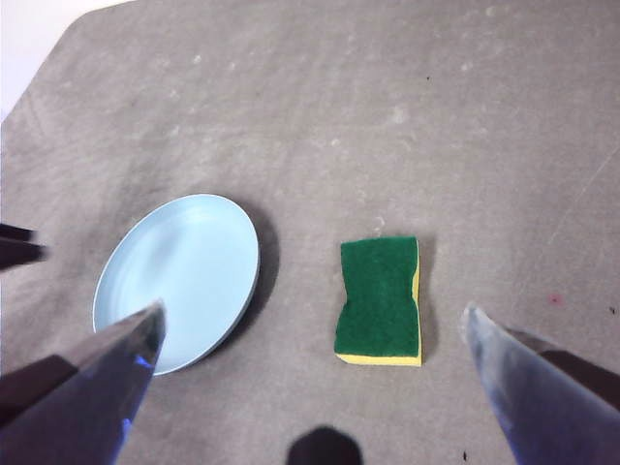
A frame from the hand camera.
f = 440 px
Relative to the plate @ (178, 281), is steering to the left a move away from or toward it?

toward

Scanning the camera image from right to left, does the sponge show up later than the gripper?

no

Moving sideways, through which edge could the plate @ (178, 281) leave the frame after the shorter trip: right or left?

left

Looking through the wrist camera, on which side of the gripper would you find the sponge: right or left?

right

